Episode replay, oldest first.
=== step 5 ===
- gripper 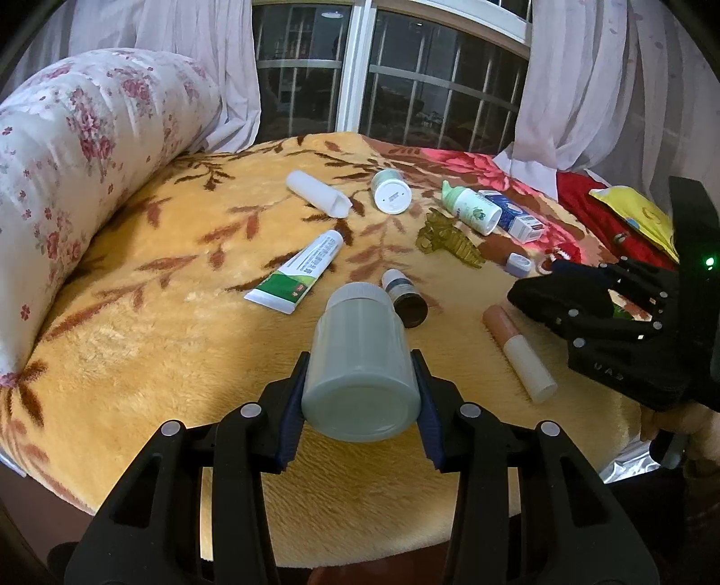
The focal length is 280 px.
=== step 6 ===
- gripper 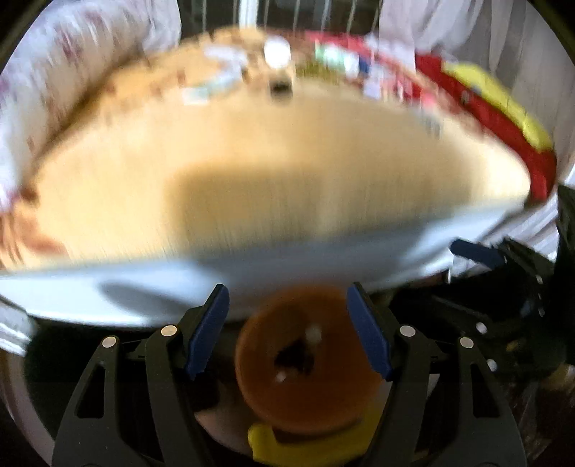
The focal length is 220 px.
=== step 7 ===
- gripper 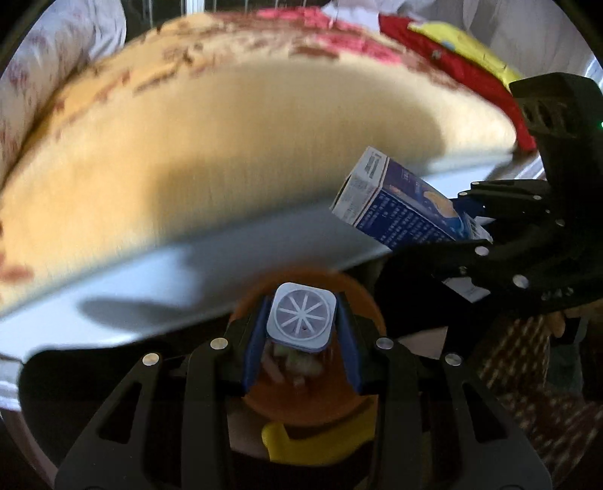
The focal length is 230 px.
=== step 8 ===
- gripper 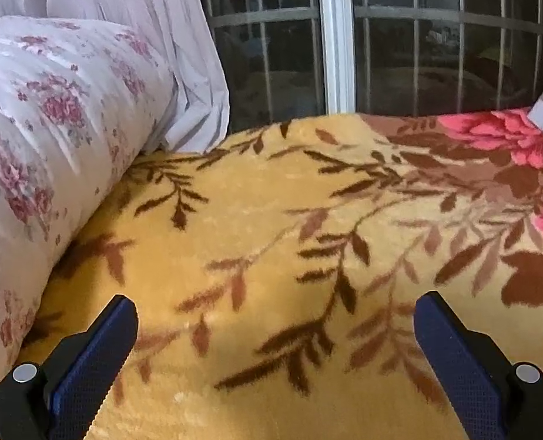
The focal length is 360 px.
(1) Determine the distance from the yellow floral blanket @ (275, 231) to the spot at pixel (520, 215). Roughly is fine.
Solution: Around 13 in.
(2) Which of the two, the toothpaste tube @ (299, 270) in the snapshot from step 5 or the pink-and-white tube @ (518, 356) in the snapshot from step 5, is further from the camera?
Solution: The toothpaste tube.
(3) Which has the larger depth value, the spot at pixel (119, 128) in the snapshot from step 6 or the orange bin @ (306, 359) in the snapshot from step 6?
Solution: The orange bin @ (306, 359) in the snapshot from step 6.
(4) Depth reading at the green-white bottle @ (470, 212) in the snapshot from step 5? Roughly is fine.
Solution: Around 13 in.
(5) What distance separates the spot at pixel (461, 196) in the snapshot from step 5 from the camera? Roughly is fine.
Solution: Around 14 in.
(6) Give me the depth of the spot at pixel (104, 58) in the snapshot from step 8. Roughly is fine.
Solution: Around 17 in.
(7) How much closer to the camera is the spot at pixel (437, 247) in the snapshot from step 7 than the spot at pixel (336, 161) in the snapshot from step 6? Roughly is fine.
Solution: 2 in.
